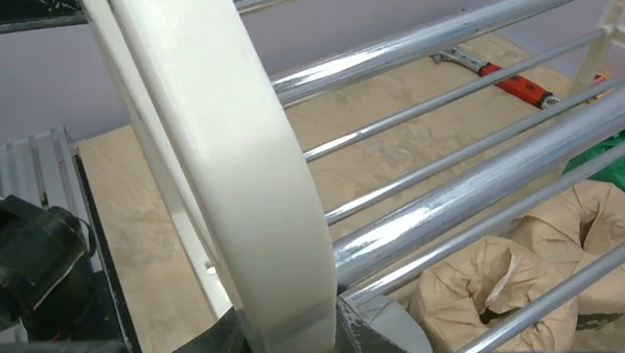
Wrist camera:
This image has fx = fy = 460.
Please determine whether the spot at 202,162 is closer to the camera than the spot at 604,291. -> Yep.
Compare the spot at 270,220 with the spot at 154,311: which one is closer to the camera? Use a full sentence. -> Depth-wise, of the spot at 270,220 and the spot at 154,311, the nearer is the spot at 270,220.
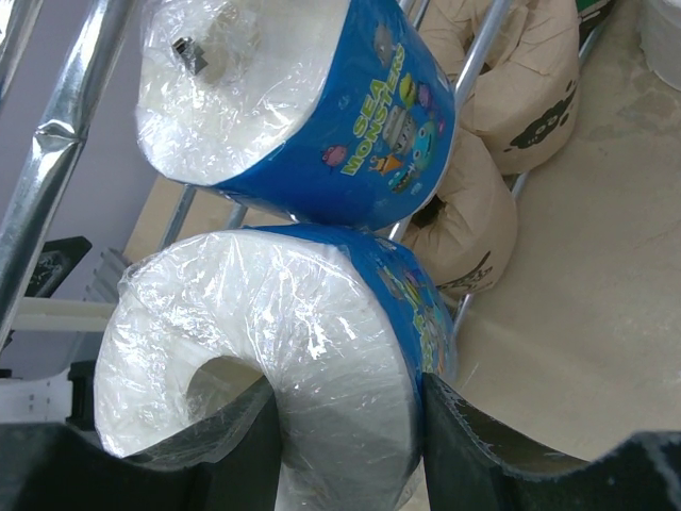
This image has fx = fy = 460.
Please determine whether the spot at 84,414 is closer to the camera than the spot at 189,146. -> Nope.
Compare the spot at 187,466 with the spot at 586,54: which one is closer to the camera? Use a full sentence. -> Depth-wise, of the spot at 187,466 and the spot at 586,54, the nearer is the spot at 187,466.
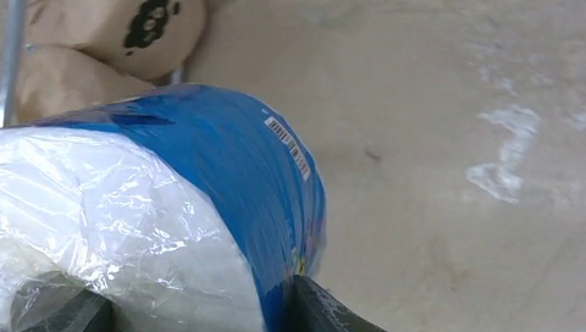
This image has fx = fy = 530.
Please determine whether the spot at 177,247 is closer to the camera than the spot at 441,48. -> Yep.
Compare the spot at 330,21 with the spot at 22,149: which one is closer to the camera? Use a full sentence. -> Depth-wise, of the spot at 330,21 and the spot at 22,149, the nearer is the spot at 22,149.
